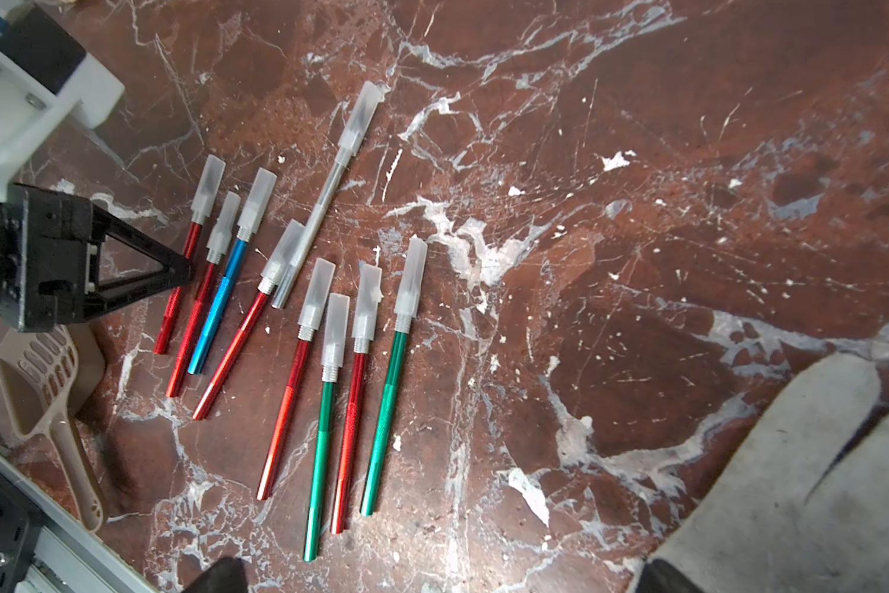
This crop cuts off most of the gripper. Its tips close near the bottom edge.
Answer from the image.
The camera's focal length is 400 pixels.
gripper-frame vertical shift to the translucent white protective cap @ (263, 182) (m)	up 0.059
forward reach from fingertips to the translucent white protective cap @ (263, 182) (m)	0.228
